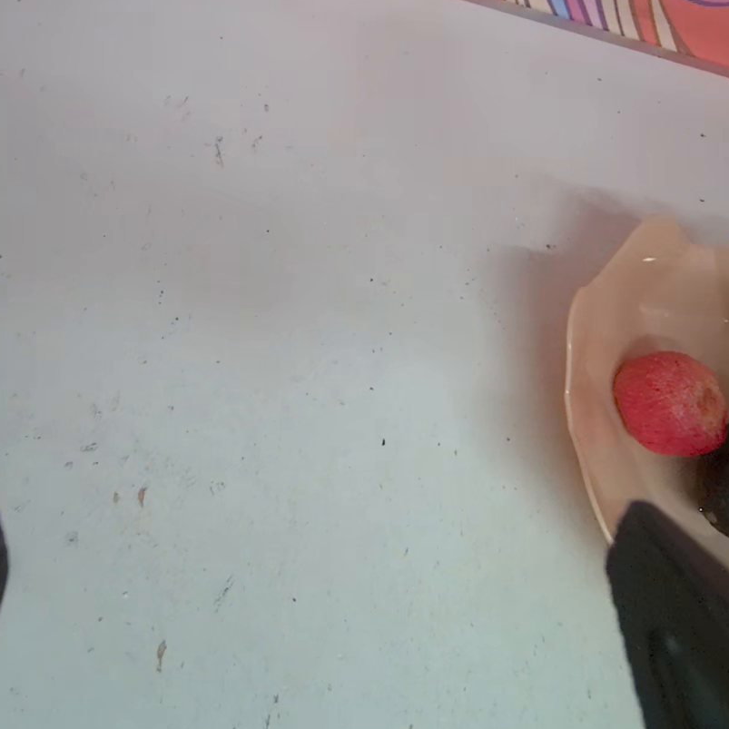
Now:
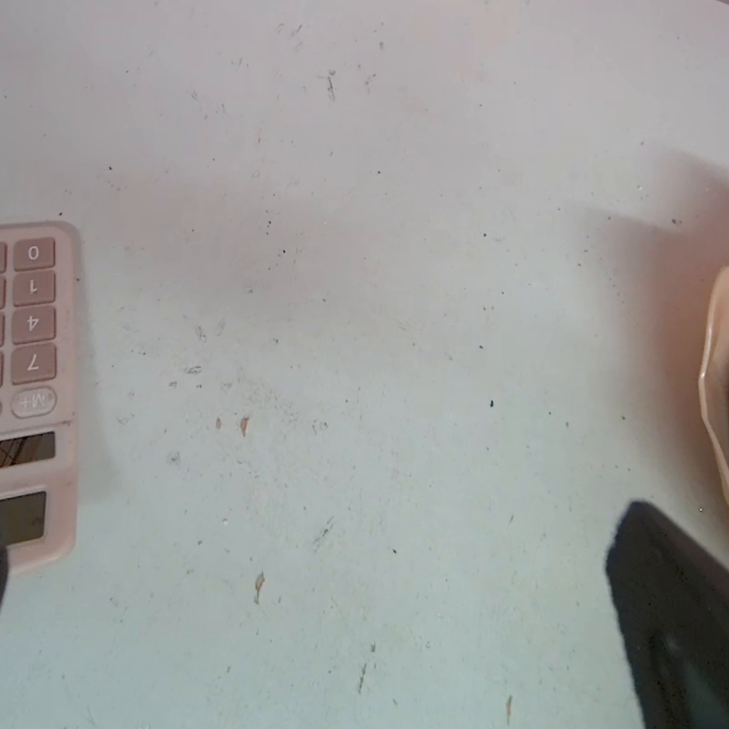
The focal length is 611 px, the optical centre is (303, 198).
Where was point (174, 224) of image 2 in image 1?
[67, 305]
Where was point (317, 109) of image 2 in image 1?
[205, 176]
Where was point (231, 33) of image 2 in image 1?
[119, 110]
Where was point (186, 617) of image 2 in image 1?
[88, 696]
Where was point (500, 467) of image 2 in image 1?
[394, 502]
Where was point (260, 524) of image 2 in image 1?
[160, 592]
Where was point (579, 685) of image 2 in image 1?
[476, 705]
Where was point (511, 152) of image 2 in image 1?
[394, 197]
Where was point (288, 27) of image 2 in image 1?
[174, 99]
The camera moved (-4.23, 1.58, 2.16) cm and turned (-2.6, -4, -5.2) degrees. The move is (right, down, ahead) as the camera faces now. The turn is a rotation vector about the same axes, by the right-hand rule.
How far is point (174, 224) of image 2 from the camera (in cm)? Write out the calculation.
Same point in image 1: (67, 305)
Lens distortion: small
With the camera's turn undone = (67, 305) rotated by (2.6, 4, 5.2) degrees = (109, 255)
Disparity in x = 109 - 174 = -65 px
Pixels from centre = 109 - 303 = -194 px
Depth = (focal length × move right - pixels from centre × move ahead) / disparity = (611 × (-4.23) - (-194) × 2.16) / (-65) = (-2584.53 - (-419.04)) / (-65) = -2165.49 / (-65) = 33.3 cm
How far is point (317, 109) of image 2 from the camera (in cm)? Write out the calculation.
Same point in image 1: (205, 176)
Lens distortion: small
With the camera's turn undone = (205, 176) rotated by (2.6, 4, 5.2) degrees = (252, 142)
Disparity in x = 252 - 317 = -65 px
Pixels from centre = 252 - 303 = -51 px
Depth = (focal length × move right - pixels from centre × move ahead) / disparity = (611 × (-4.23) - (-51) × 2.16) / (-65) = (-2584.53 - (-110.16)) / (-65) = -2474.37 / (-65) = 38.1 cm
